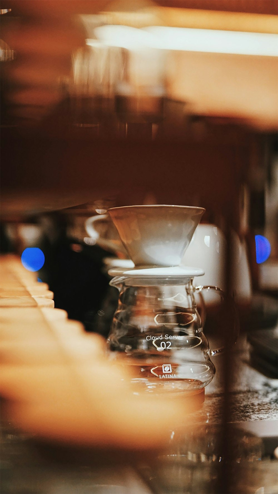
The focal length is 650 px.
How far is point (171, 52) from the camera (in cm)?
95.5
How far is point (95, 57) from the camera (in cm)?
92.8
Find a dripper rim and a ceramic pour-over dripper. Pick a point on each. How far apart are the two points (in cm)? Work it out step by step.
Dripper rim: pixel (156, 206), depth ≈ 76.3 cm
Ceramic pour-over dripper: pixel (156, 232), depth ≈ 77.1 cm
Difference in the image plane ≈ 3.0 cm
Depth difference = 77.1 - 76.3 = 0.8 cm
Distance = √(difference in the image plane² + depth difference²) = √(3.0² + 0.8²) = 3.1 cm
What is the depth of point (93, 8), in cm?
90.0
